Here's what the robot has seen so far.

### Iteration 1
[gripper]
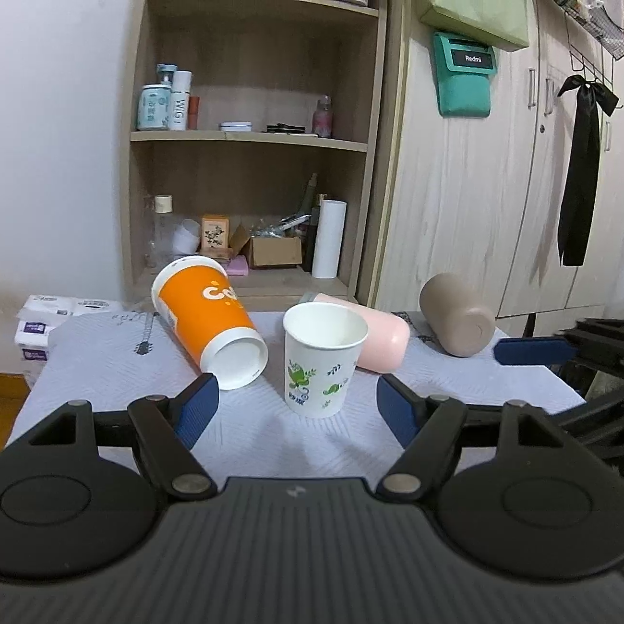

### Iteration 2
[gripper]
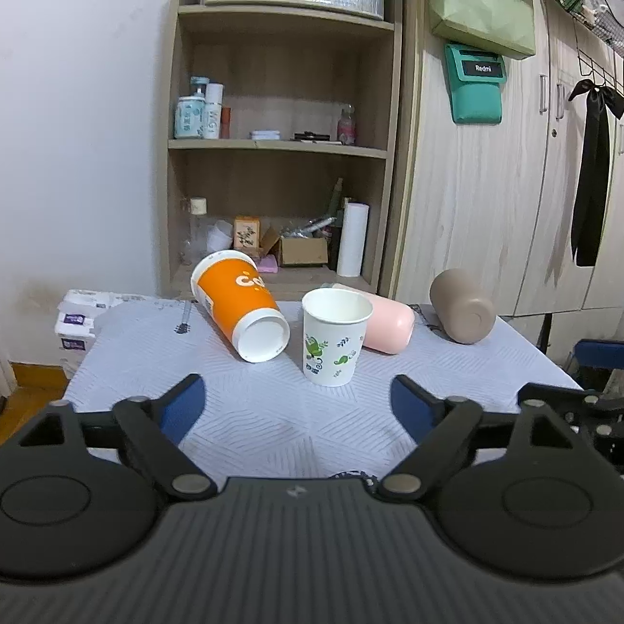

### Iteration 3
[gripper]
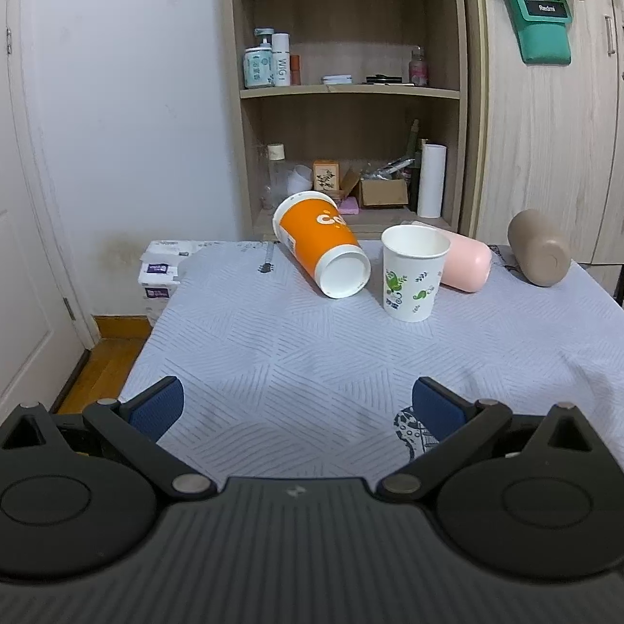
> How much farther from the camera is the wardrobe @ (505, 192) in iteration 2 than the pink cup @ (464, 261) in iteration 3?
34.4 centimeters.
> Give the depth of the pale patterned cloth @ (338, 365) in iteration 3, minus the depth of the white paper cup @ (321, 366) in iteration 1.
4.3 centimeters.
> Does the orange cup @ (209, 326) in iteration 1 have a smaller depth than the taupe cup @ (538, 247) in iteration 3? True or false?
True.
